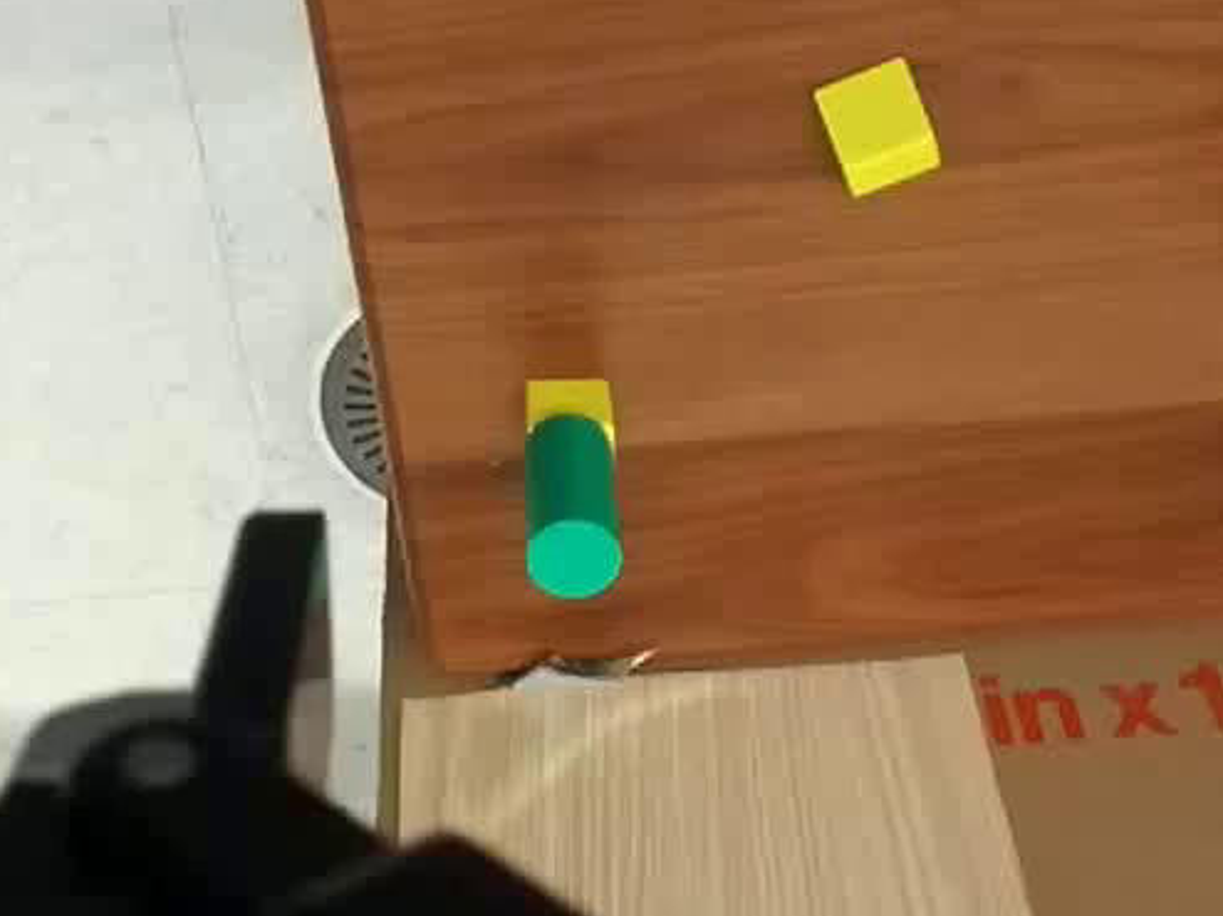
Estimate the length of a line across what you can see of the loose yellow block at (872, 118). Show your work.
Real size ≈ 3.8 cm
Endpoints: (856, 73), (898, 185)
Size in the image = sqrt((898 - 856)^2 + (185 - 73)^2) = 120 px
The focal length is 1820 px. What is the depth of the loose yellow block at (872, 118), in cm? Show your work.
Depth = focal length * real size / size in the image = 1820 * 3.8 / 120 = 57.6 cm
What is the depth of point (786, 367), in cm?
62.8
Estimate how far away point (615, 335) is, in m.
0.62
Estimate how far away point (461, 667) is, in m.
0.70
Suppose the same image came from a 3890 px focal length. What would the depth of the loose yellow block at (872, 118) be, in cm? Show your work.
Depth = focal length * real size / size in the image = 3890 * 3.8 / 120 = 123.2 cm
